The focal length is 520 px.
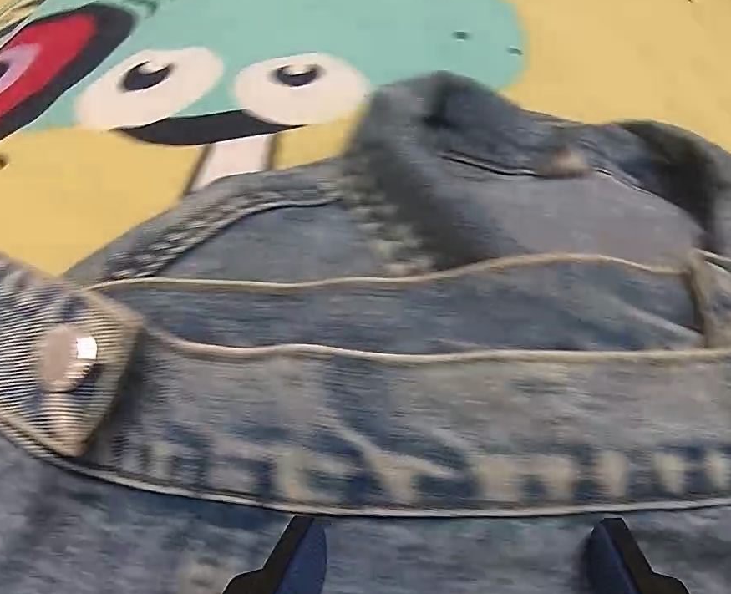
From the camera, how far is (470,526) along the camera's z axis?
0.346 ft

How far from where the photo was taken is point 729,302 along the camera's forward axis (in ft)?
0.411

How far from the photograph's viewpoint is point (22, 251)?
17.9 centimetres

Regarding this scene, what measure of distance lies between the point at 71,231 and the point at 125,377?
92 millimetres

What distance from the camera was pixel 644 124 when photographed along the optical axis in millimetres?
210

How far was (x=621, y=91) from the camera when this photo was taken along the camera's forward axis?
28.2cm

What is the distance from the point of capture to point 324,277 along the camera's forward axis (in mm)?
158

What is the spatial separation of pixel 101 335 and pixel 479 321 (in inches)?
3.80

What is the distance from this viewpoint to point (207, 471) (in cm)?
11.8

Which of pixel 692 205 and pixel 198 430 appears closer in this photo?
pixel 198 430

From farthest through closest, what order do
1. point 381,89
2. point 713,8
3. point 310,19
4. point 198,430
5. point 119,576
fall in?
point 713,8 → point 310,19 → point 381,89 → point 198,430 → point 119,576

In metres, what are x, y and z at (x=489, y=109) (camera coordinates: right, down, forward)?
(0.049, -0.080, 0.203)

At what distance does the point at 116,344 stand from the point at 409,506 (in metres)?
0.079

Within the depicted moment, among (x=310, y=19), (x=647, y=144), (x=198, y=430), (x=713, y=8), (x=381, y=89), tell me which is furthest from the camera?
(x=713, y=8)

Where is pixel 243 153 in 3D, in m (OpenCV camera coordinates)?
(-0.052, -0.061, 0.208)

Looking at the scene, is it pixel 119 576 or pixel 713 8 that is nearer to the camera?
pixel 119 576

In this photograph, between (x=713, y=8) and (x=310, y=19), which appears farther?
(x=713, y=8)

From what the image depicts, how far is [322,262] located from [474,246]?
0.154 ft

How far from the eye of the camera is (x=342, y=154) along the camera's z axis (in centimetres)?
20.5

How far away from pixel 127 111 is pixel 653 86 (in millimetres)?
326

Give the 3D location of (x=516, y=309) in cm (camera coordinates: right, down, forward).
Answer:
(4.1, 0.3, 13.5)

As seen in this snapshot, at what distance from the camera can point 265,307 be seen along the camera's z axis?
0.487 ft

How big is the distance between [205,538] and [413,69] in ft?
0.804
